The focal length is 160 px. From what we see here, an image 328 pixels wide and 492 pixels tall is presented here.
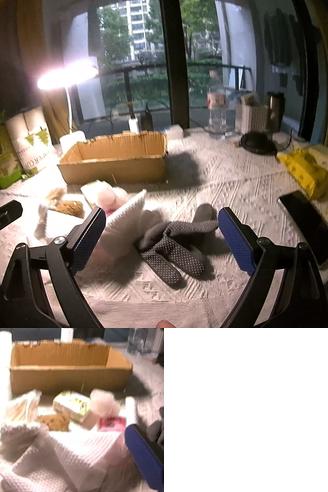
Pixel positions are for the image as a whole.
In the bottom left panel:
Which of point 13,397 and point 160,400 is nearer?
point 13,397

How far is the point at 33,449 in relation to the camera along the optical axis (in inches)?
7.57

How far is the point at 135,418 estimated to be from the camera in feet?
0.803

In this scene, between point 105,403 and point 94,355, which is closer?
point 105,403

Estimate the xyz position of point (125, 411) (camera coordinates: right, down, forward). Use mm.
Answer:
(90, 5, 323)

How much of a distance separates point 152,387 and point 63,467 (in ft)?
1.093

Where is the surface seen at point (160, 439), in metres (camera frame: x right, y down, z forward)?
(0.139, 0.056, 0.254)

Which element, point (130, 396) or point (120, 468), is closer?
point (120, 468)

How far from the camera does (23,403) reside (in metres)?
0.227

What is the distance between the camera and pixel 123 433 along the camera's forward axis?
212 mm

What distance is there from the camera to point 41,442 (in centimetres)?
19.3

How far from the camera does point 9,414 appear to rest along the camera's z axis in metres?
0.217

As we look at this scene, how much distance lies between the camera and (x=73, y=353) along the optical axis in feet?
1.295

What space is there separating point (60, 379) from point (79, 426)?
0.097 metres

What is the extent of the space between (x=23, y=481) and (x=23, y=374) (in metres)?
0.183

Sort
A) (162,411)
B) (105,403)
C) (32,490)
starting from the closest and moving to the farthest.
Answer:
(32,490) < (105,403) < (162,411)

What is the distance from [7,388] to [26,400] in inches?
4.57

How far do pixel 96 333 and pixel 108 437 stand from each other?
0.555 meters

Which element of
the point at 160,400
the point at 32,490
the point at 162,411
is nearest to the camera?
the point at 32,490

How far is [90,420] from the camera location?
0.290 m

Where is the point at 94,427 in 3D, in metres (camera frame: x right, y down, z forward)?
(0.023, 0.032, 0.280)

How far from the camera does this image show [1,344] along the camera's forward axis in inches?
14.10

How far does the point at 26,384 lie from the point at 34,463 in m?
0.158
